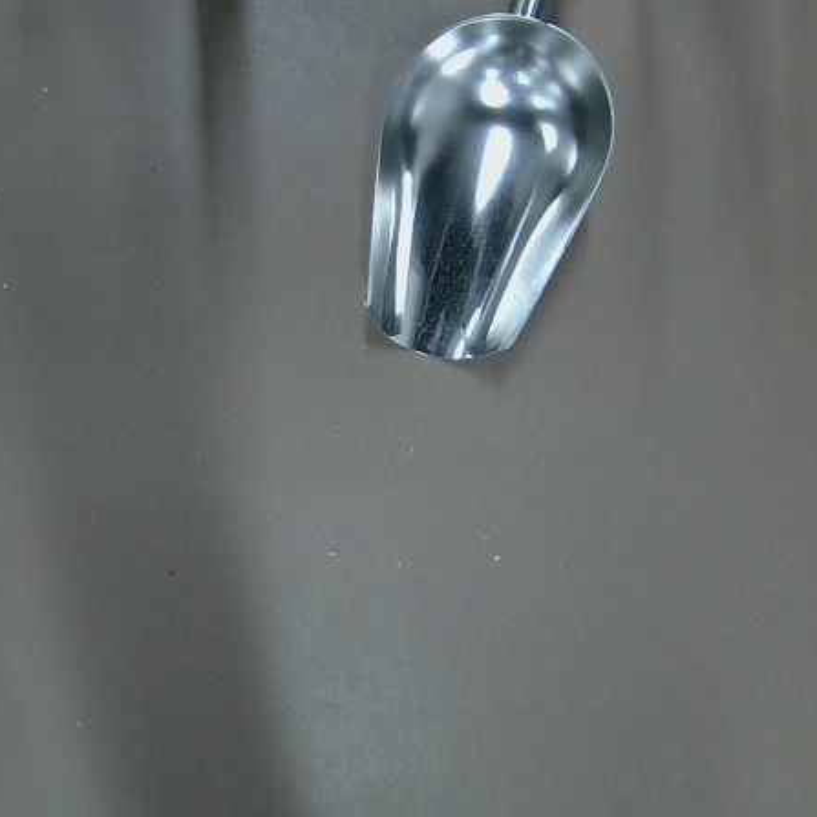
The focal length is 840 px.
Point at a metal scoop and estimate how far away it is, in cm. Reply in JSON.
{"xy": [483, 180], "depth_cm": 37.4}
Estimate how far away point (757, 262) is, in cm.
39.7
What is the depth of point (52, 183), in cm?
40.8
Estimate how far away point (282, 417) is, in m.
0.406
